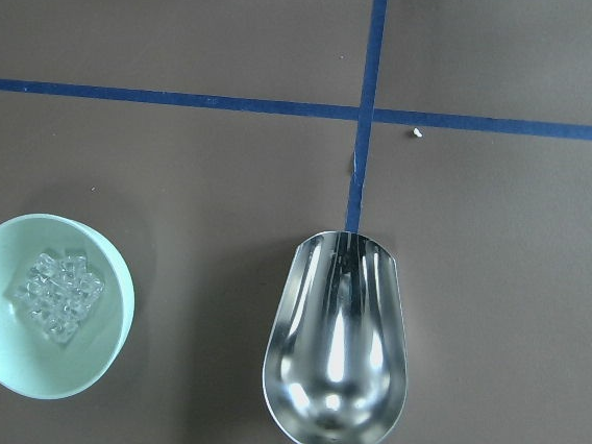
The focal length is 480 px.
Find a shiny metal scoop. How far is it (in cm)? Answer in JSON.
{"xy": [336, 355], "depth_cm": 34.0}
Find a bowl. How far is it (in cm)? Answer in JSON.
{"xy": [40, 368], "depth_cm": 38.5}
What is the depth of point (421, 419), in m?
0.357
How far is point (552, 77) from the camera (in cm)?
33.8
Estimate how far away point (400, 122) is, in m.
0.358
